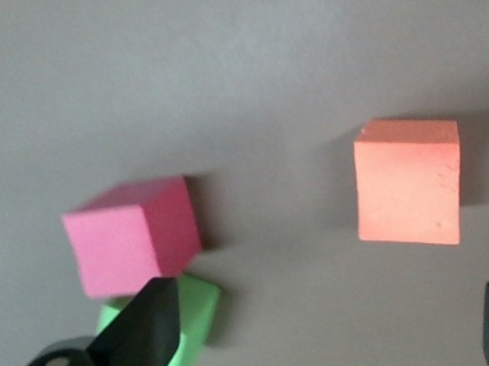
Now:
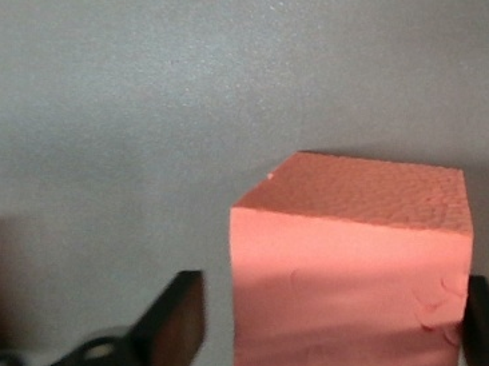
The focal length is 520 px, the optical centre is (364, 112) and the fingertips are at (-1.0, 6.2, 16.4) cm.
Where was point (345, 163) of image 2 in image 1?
[396, 122]
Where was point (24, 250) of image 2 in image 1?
[220, 191]
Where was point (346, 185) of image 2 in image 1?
[400, 130]
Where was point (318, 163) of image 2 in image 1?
[384, 123]
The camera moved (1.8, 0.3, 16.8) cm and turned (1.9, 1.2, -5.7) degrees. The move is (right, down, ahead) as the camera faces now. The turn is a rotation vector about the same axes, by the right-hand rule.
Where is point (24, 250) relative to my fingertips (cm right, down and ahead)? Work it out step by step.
Same point in image 1: (220, 191)
Lens distortion: small
Without the rotation = (220, 191) rotated by (-1.9, -1.2, 5.7) degrees = (199, 194)
Shift in x = 199 - 24 = 175 px
Pixels from centre = 199 - 364 = -165 px
Depth = (focal length × move right - pixels from centre × move ahead) / shift = (520 × 1.8 - (-165) × 16.8) / 175 = (936 - (-2772)) / 175 = 3708 / 175 = 21.2 cm
Right of the camera ≈ -14.1 cm
Down from the camera ≈ 5.7 cm
From the fingertips = (right, down, depth) - fingertips = (-14.1, 5.7, 21.2) - (-1.0, 6.2, 16.4) = (-13.1, -0.5, 4.8) cm
Between the fingers? no
